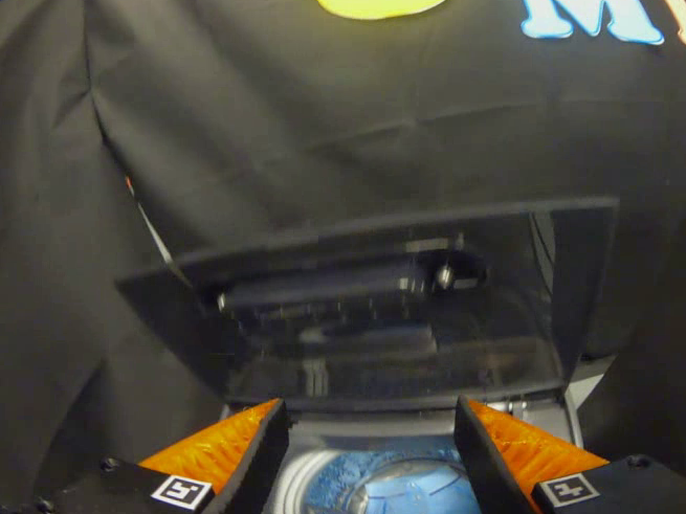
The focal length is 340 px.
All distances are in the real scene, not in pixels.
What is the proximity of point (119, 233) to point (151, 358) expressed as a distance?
31.2cm

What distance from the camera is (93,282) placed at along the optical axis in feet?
1.80

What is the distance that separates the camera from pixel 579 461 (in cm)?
7.1

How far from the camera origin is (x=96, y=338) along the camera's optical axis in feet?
1.76

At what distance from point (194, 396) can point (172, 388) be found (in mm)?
69

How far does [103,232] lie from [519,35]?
966 mm

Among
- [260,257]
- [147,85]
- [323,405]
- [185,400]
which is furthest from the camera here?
[185,400]

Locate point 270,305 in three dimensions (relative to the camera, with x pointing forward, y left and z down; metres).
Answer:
(0.242, 0.053, 0.039)

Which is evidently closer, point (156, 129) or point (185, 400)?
point (156, 129)

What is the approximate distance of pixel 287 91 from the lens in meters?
0.61

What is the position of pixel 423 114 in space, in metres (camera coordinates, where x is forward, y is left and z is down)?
(0.635, -0.157, -0.338)

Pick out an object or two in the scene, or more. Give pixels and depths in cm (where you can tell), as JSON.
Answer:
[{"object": "lid", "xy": [378, 304], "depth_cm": 23.0}, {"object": "drum", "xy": [311, 481]}]

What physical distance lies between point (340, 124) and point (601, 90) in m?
0.60

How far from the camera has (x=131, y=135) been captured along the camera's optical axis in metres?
0.58

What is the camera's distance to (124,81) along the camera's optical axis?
0.52 m

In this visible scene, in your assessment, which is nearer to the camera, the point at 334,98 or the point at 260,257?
the point at 260,257

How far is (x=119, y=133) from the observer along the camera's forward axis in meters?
0.57

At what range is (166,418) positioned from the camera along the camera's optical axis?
0.63 meters
